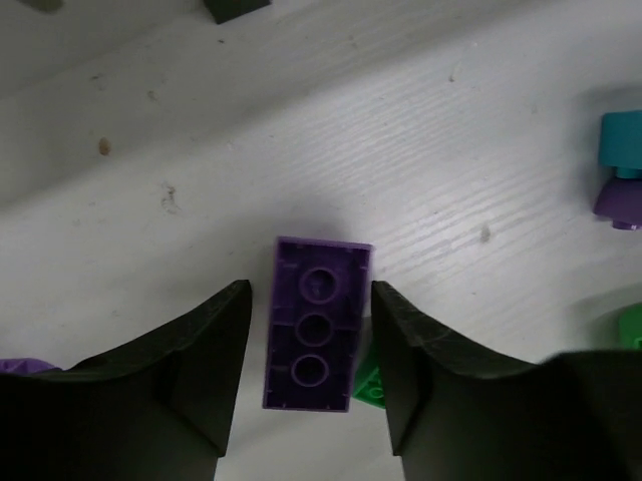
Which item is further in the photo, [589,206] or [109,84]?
[589,206]

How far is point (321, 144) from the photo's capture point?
0.461 feet

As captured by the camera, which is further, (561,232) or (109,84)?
(561,232)

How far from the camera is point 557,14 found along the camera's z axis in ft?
0.445

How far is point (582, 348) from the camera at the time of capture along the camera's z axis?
17.1 cm

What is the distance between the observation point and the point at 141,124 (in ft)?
0.440

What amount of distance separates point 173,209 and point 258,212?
3.1cm

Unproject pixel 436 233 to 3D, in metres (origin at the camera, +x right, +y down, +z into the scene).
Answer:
(0.044, -0.005, 0.152)

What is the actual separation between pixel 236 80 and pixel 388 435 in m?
0.120

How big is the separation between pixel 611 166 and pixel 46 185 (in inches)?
8.26

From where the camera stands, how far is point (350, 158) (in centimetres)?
14.3

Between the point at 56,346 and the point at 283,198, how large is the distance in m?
0.106

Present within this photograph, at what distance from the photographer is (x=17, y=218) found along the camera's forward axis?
0.139m

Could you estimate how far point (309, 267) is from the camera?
130 millimetres

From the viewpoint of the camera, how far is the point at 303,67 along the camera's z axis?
134 millimetres

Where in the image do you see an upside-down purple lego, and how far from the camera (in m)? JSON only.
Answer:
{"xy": [318, 339], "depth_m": 0.136}

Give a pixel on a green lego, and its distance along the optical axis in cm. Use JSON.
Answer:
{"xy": [367, 387], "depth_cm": 15.8}

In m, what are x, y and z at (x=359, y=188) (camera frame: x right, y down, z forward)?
(0.013, -0.021, 0.146)
